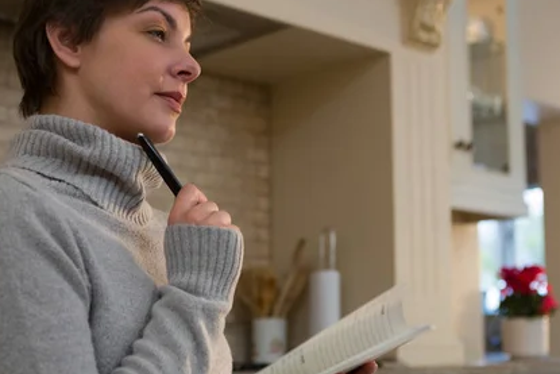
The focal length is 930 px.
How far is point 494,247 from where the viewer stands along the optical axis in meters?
6.20

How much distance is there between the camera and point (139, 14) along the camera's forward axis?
112cm

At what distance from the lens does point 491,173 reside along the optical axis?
11.0 feet

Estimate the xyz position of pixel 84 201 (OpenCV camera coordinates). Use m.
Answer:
(-0.22, 0.02, 1.07)

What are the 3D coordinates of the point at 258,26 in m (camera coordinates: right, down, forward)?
(-0.06, -0.45, 2.63)

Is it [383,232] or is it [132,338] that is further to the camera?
[383,232]

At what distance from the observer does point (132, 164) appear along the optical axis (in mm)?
1104

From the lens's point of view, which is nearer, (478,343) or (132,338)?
(132,338)

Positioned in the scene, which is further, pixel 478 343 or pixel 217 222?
pixel 478 343

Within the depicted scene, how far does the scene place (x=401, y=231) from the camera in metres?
2.85

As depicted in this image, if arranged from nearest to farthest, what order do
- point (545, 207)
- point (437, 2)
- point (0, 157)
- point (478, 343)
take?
point (0, 157)
point (437, 2)
point (478, 343)
point (545, 207)

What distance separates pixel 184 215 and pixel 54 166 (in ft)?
0.53

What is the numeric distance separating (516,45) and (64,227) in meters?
2.88

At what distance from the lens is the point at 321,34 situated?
2.68 m

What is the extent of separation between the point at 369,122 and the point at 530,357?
3.94 ft

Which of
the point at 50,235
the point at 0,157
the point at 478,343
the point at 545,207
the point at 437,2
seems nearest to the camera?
the point at 50,235

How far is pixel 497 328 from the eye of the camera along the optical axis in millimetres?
4355

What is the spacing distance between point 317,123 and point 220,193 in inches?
15.9

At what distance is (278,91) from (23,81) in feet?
6.80

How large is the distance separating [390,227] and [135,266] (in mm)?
1863

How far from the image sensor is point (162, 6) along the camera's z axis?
3.72 ft

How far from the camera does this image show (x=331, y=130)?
3066mm

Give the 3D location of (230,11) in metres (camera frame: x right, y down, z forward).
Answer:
(-0.13, -0.47, 2.49)
